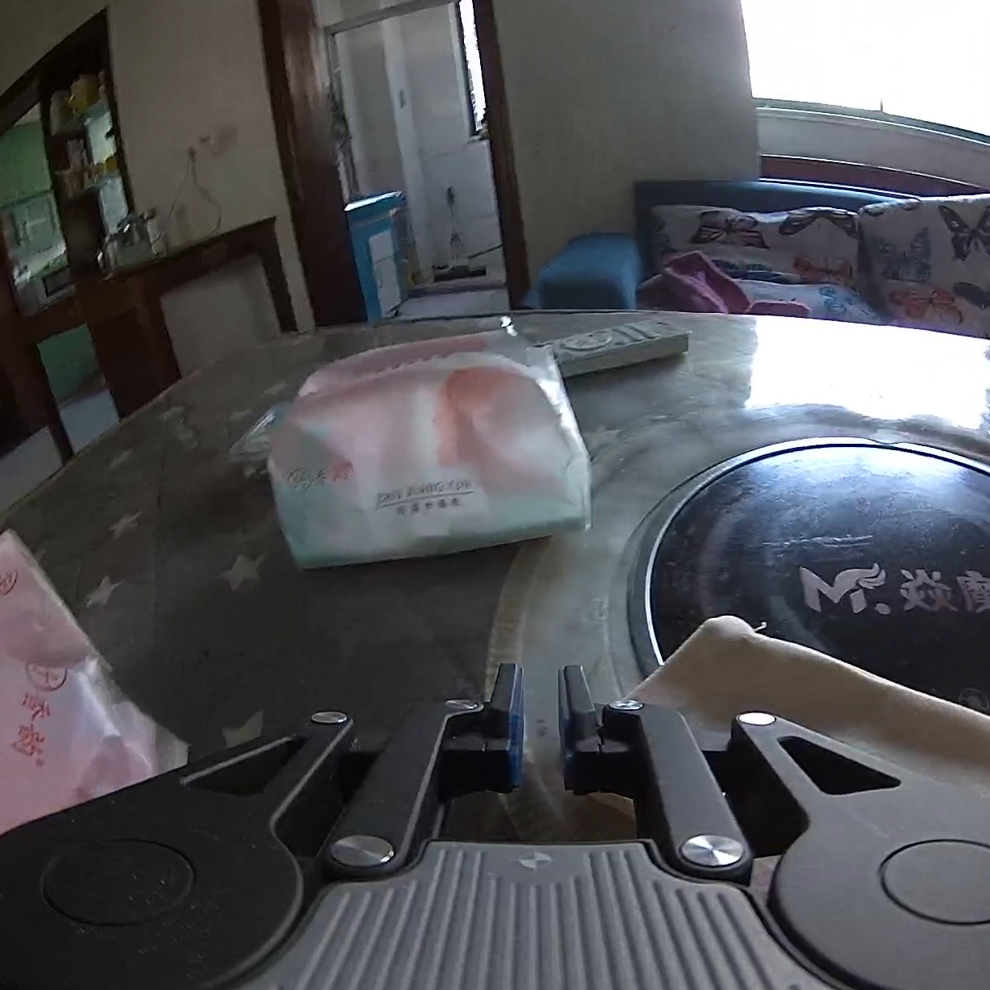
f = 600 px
Can the hand, opened 180 millimetres, get around the tissue pack? Answer yes or no.
Yes
hey which is further back, the cream garment or the black round hob
black round hob
Could you estimate how far the remote control is from the camera (millimetres)? Digits only.
380
